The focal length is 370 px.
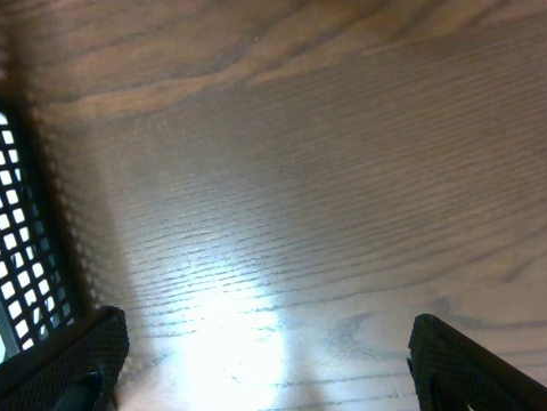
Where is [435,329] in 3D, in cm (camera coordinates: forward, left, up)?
(8.3, -3.6, -2.8)

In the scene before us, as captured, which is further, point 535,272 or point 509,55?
point 535,272

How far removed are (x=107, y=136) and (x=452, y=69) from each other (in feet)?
0.770

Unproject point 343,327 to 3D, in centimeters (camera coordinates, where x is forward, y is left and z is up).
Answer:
(28.2, -5.3, -9.2)

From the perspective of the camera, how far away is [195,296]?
278mm

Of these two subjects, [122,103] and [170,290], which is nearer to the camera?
[122,103]

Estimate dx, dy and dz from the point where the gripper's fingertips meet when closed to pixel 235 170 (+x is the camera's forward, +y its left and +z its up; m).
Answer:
(0.162, 0.024, 0.059)

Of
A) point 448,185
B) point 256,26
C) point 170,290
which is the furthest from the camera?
point 170,290

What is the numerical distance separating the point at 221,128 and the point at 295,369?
0.193 m

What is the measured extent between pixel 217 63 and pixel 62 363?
0.212 m

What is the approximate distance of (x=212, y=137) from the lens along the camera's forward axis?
252 mm

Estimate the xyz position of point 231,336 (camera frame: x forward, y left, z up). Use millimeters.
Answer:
(285, 32, -101)

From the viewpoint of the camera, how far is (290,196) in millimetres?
260

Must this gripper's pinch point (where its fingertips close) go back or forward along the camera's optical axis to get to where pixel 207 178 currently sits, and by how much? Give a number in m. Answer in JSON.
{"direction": "forward", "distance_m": 0.163}

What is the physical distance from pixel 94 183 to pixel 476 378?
10.14 inches

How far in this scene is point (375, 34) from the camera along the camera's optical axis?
23.6 cm

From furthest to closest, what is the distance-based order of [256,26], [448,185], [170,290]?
1. [170,290]
2. [448,185]
3. [256,26]

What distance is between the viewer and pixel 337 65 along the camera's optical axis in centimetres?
24.1

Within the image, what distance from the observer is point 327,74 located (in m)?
0.242

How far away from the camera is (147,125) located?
25.0 cm

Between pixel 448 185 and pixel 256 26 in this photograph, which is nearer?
pixel 256 26

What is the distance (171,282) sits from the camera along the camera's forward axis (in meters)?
0.276

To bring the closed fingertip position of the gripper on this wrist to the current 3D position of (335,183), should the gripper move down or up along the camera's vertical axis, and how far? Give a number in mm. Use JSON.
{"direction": "up", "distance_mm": 50}

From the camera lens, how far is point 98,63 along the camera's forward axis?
0.241m

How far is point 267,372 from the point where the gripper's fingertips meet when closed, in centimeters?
22.0

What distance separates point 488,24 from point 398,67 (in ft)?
0.199

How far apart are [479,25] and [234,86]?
0.160m
